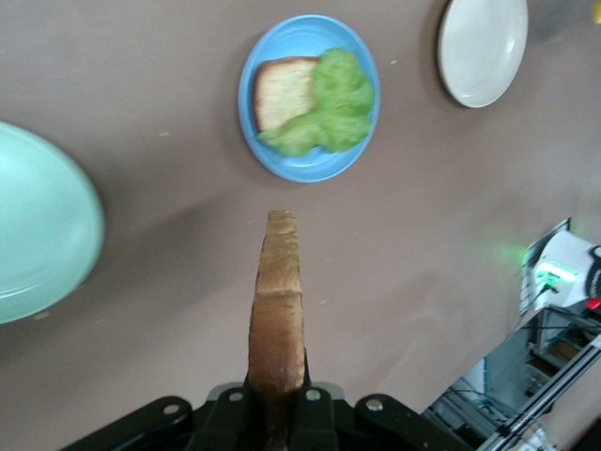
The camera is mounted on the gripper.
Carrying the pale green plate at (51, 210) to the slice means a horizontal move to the right in the frame.
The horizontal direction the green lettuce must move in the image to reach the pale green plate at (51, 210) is left.
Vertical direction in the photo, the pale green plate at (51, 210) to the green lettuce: up.
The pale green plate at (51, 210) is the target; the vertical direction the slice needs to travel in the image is down.
